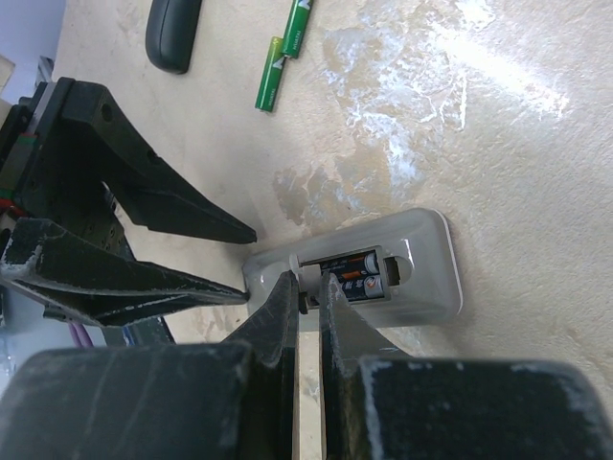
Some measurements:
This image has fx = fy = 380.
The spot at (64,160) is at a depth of 6 in.
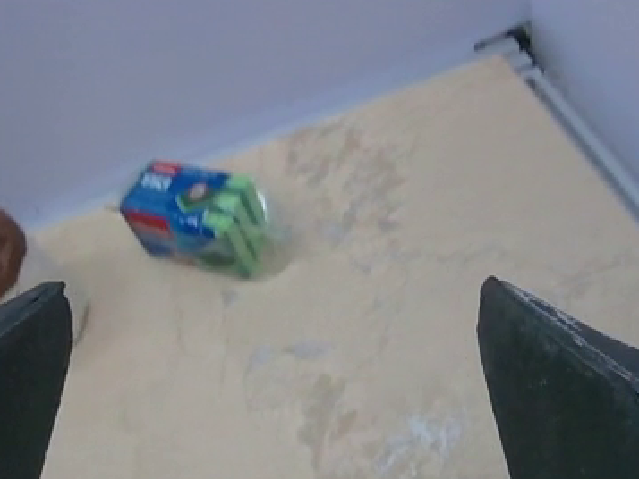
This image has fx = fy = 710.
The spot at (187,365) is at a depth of 24 in.
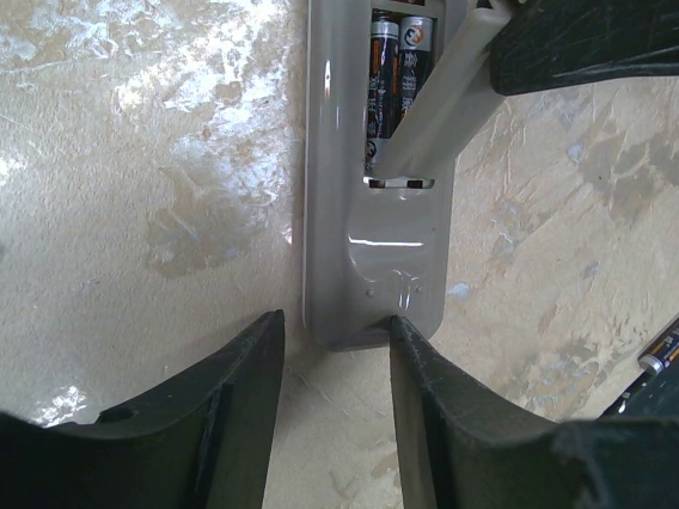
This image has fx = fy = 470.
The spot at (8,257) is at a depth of 5 in.
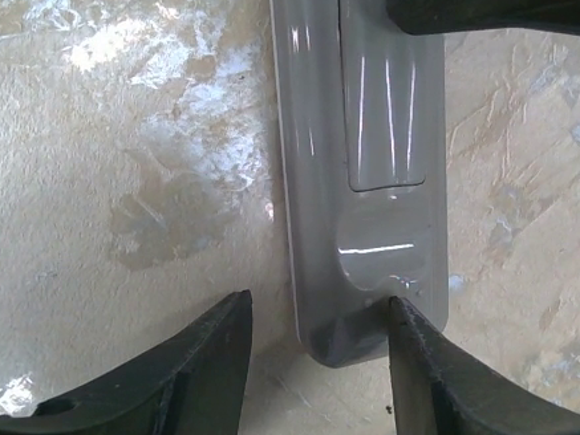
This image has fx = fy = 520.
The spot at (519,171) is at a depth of 7 in.
